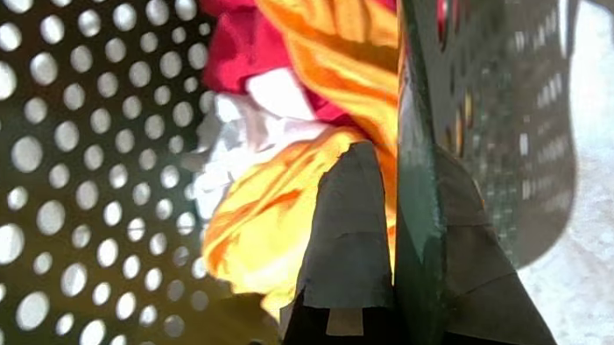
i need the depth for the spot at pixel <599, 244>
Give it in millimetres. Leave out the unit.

406

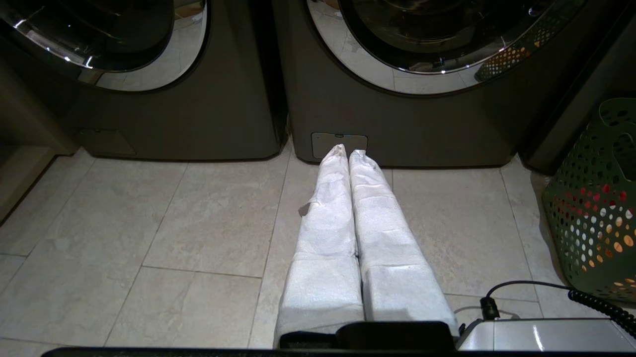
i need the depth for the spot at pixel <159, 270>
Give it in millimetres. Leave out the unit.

844

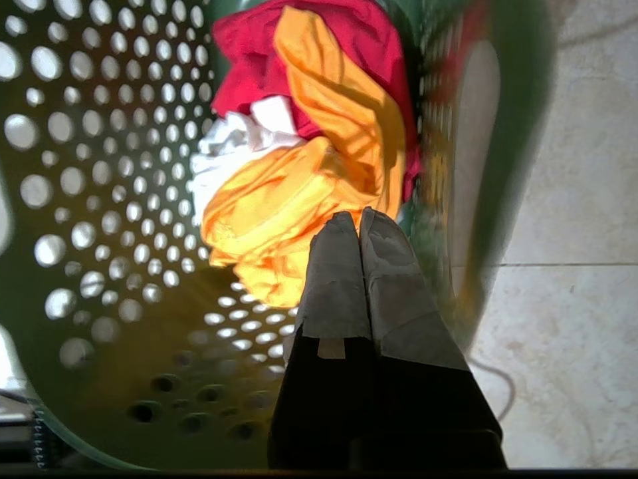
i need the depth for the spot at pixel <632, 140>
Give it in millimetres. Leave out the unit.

447

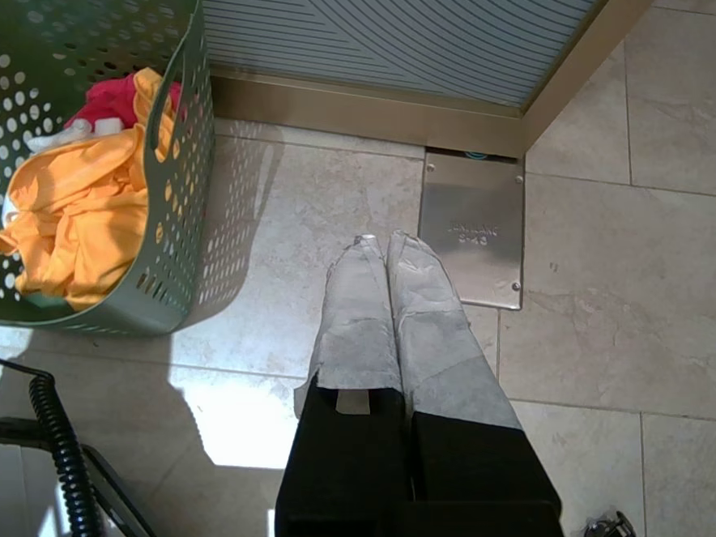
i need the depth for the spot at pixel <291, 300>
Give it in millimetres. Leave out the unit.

710

